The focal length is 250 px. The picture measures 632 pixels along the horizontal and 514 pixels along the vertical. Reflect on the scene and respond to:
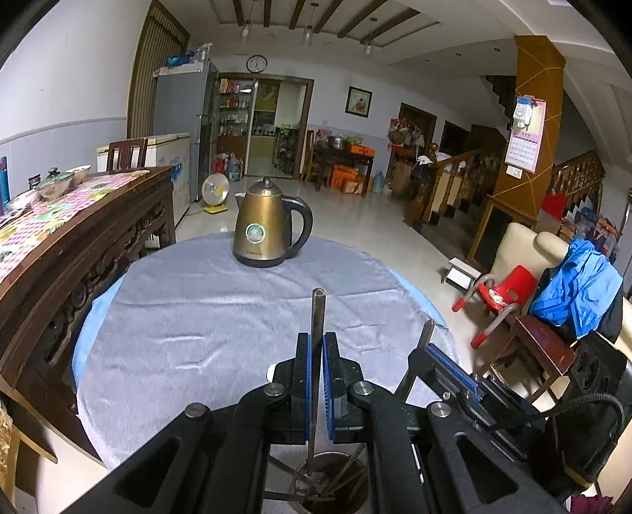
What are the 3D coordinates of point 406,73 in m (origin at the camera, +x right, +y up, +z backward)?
(1.823, 3.765, -3.855)

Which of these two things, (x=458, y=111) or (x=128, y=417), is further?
(x=458, y=111)

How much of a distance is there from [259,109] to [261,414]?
16.695 feet

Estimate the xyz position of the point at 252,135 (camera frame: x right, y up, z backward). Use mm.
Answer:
(-1221, 2392, -4389)

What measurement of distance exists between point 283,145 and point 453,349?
15.999 ft

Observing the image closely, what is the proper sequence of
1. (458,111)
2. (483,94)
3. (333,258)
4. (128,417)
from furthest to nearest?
(458,111) > (483,94) > (333,258) > (128,417)

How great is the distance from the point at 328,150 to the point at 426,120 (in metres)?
2.54

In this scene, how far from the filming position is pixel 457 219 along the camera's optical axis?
9.611 feet

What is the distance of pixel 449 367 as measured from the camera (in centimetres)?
13.1

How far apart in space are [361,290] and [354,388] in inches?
22.74

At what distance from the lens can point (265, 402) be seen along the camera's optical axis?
0.07 metres

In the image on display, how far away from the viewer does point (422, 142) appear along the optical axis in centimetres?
473.6

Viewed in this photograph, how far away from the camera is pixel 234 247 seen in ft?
2.22

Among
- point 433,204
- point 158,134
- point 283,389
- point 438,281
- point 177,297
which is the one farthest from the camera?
point 433,204

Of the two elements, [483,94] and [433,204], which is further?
[483,94]

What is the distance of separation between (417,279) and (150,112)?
3.30 meters

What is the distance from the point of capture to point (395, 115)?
4.37 m

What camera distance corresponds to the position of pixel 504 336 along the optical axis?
56.00 inches

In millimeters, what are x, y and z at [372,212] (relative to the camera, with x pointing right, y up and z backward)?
(794, 634, -3467)

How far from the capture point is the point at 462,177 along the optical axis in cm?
297.2

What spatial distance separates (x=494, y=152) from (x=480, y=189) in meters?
0.76

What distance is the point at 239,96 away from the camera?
378.3cm

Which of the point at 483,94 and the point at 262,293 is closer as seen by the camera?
the point at 262,293
